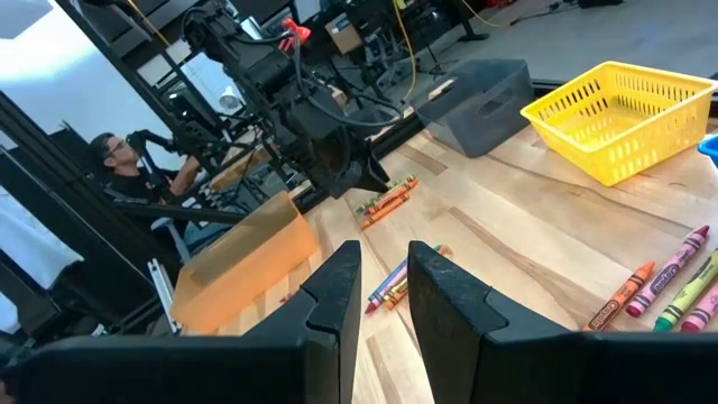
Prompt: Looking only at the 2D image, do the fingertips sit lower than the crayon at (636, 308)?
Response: No.

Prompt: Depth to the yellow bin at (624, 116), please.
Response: 41 cm.

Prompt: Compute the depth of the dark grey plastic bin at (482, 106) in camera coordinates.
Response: 50 cm.

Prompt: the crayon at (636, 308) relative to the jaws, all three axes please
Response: Right: 18 cm; down: 10 cm; forward: 11 cm.

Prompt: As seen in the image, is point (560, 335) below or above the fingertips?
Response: Below.

